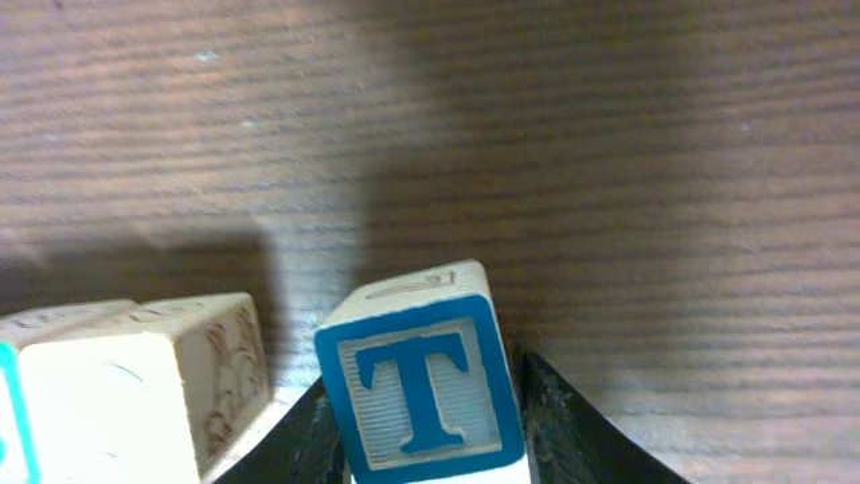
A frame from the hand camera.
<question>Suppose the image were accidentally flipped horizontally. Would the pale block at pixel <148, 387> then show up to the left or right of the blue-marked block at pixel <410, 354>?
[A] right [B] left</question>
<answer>[A]</answer>
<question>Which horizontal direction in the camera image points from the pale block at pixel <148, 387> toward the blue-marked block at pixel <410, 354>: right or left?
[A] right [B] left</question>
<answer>[A]</answer>
